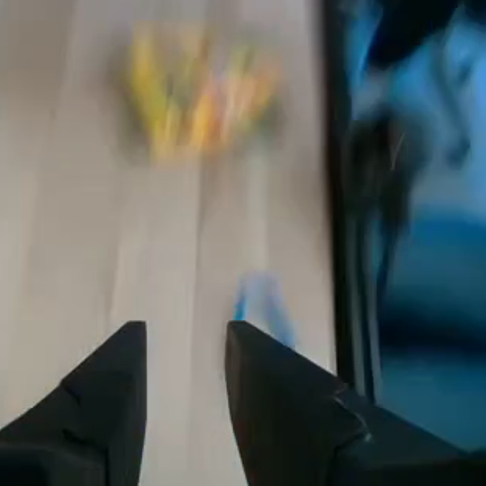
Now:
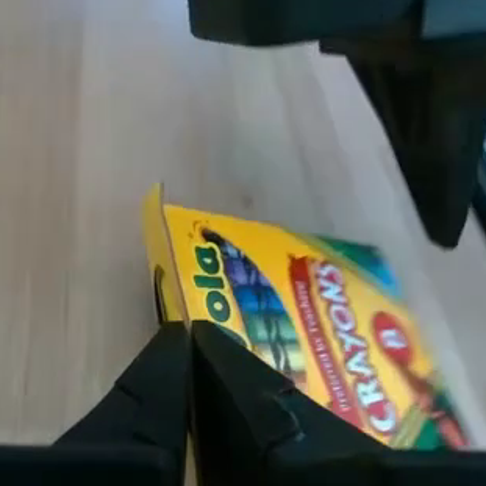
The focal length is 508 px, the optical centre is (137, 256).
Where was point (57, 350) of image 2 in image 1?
[57, 81]
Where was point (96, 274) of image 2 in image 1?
[78, 54]
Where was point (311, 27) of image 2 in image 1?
moved
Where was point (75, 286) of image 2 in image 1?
[68, 58]
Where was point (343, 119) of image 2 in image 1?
out of view
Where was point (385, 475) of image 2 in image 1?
on the gripper
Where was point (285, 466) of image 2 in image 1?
on the gripper
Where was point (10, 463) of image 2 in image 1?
on the gripper
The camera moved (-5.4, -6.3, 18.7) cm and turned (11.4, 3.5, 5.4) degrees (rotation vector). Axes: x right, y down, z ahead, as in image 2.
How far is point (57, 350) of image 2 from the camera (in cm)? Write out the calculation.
Match in image 1: (57, 81)
Lens distortion: small
With the camera's turn undone = (57, 81) rotated by (-11.4, -3.5, -5.4) degrees = (18, 196)
Shift in y = 196 − 350 = -154 px
Pixels from centre = 196 − 256 = -60 px
Depth = (focal length × move down − pixels from centre × move ahead) / shift = (508 × (-6.3) − (-60) × 18.7) / (-154) = (-3200.4 − (-1122)) / (-154) = -2078.4 / (-154) = 13.5 cm
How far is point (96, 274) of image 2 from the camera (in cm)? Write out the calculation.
Match in image 1: (78, 54)
Lens distortion: small
With the camera's turn undone = (78, 54) rotated by (-11.4, -3.5, -5.4) degrees = (37, 170)
Shift in y = 170 − 274 = -104 px
Pixels from centre = 170 − 256 = -86 px
Depth = (focal length × move down − pixels from centre × move ahead) / shift = (508 × (-6.3) − (-86) × 18.7) / (-104) = (-3200.4 − (-1608.2)) / (-104) = -1592.2 / (-104) = 15.3 cm
